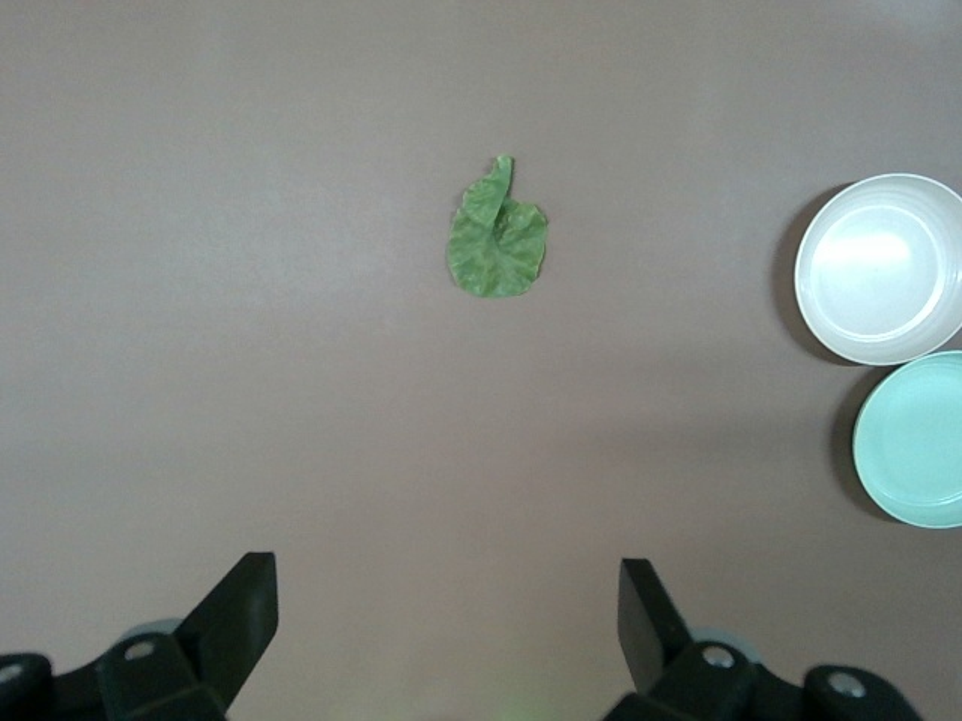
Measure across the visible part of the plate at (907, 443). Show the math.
Actual size ≈ 17.4 cm
Edge pixels: (907, 365), (907, 521)
Size in pixels = 521 - 365 = 156 px
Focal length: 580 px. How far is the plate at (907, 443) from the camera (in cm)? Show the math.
Depth = focal length × actual size / size in pixels = 580 × 17.4 / 156 = 64.7 cm
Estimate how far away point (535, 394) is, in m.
0.649
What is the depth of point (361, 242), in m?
0.632
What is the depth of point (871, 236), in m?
0.610
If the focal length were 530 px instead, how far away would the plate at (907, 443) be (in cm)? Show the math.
Depth = focal length × actual size / size in pixels = 530 × 17.4 / 156 = 59.1 cm
